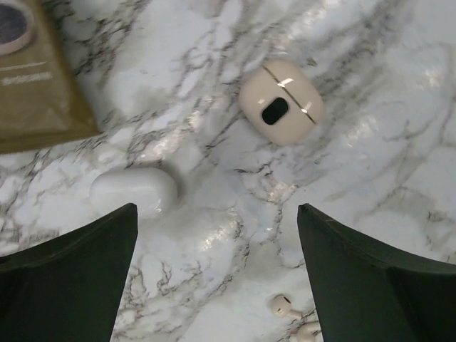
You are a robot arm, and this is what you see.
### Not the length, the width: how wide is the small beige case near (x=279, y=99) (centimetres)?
roughly 5.2cm

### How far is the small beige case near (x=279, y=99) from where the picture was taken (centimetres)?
roughly 17.5cm

